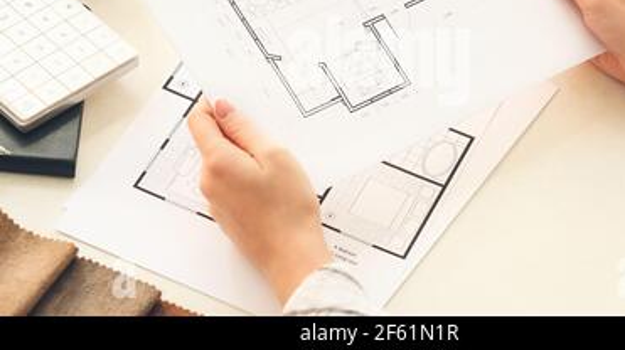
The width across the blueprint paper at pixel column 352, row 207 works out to 18.7 cm.
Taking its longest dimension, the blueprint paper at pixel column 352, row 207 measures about 30.1 cm.
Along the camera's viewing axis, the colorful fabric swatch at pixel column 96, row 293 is 106.9 cm out.
